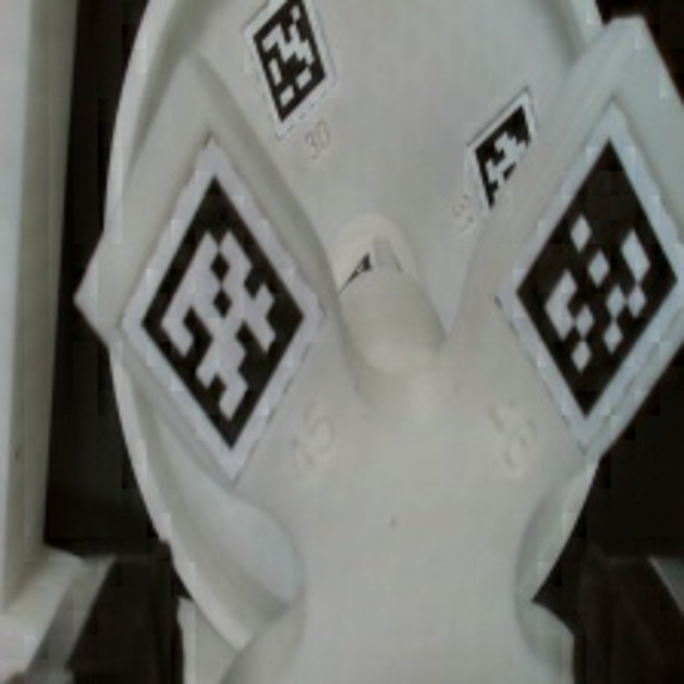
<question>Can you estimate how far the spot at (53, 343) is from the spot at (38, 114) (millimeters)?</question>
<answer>57 millimeters</answer>
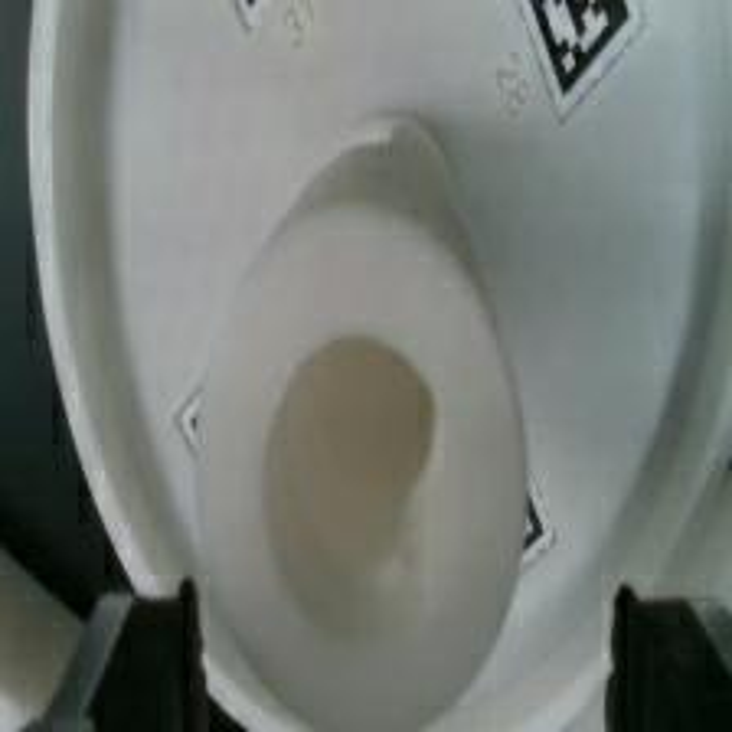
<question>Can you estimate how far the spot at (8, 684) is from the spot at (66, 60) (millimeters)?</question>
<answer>112 millimeters</answer>
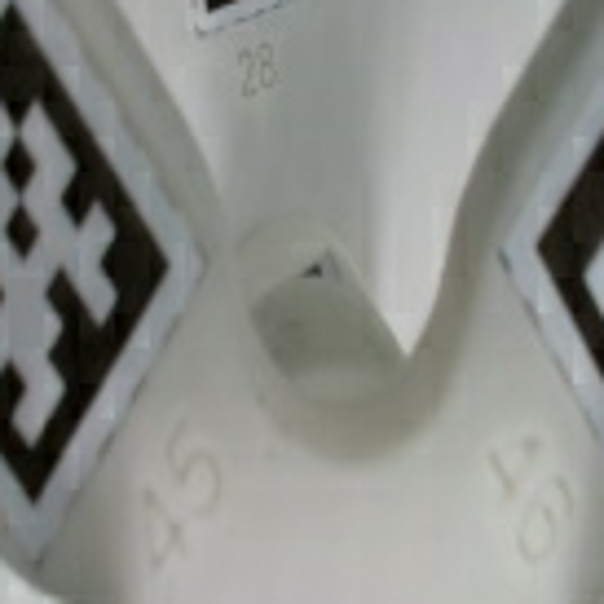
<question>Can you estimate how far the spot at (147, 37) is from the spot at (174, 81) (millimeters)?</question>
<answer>9 millimeters</answer>
